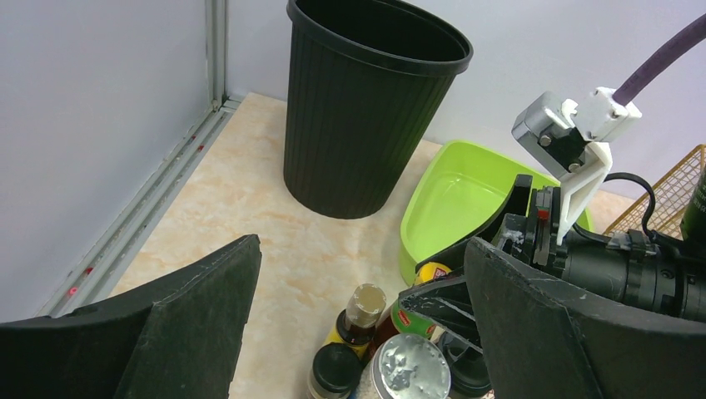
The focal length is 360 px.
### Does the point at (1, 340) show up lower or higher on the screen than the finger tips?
Lower

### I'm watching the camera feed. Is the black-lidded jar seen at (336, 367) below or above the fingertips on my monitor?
Below

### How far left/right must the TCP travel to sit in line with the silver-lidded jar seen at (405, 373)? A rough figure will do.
Right: 3 centimetres

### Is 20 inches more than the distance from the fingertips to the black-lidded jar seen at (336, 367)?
Yes

